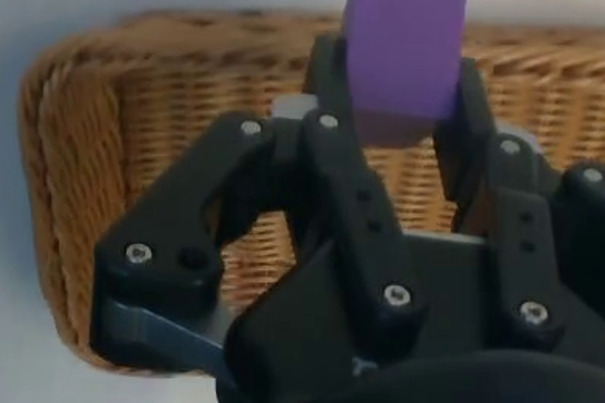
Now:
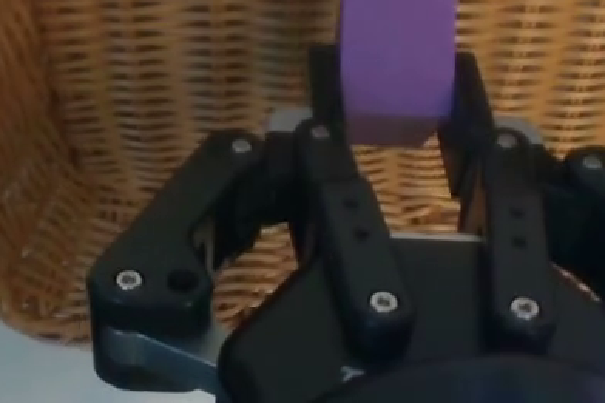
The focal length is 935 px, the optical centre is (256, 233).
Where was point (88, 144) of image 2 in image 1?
hidden
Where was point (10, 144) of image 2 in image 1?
[95, 224]
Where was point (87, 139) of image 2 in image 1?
hidden
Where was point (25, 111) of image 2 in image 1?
[107, 200]
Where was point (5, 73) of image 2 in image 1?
[99, 174]
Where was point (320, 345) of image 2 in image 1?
moved
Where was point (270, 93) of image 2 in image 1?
hidden
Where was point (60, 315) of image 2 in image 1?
hidden
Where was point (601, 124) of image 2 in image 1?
hidden
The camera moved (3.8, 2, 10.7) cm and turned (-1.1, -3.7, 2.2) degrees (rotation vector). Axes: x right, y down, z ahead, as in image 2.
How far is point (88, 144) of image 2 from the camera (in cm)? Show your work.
Match in image 1: hidden, so can't triangulate
Depth ≈ 34.2 cm
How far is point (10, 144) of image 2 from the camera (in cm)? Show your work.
Match in image 1: (95, 224)
Lens distortion: small
Corrected for the turn = (95, 224) rotated by (1.1, 3.7, -2.2) degrees = (156, 211)
Disparity in x = 156 − 10 = 146 px
Pixels from centre = 156 − 256 = -100 px
Depth = (focal length × move right − pixels from centre × move ahead) ÷ disparity = (935 × 3.8 − (-100) × 10.7) ÷ 146 = (3553 − (-1070)) ÷ 146 = 4623 ÷ 146 = 31.7 cm
